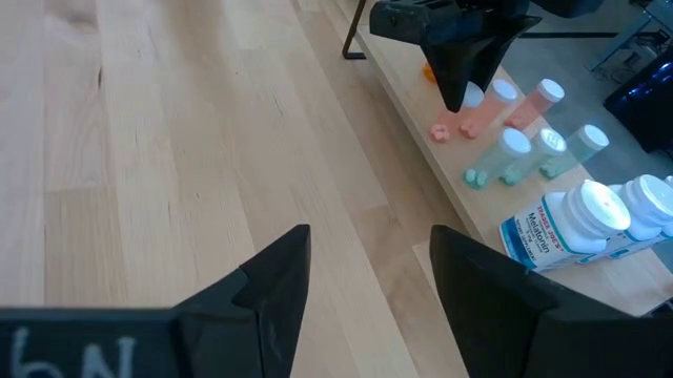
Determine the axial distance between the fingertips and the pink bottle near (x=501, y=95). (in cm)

23.2

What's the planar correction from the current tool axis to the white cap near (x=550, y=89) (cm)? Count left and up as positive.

-20.8, 2.9

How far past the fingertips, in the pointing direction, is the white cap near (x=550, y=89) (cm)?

26.5

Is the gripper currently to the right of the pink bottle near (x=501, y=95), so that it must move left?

No

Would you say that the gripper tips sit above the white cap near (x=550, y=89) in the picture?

No

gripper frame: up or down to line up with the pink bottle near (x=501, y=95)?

up

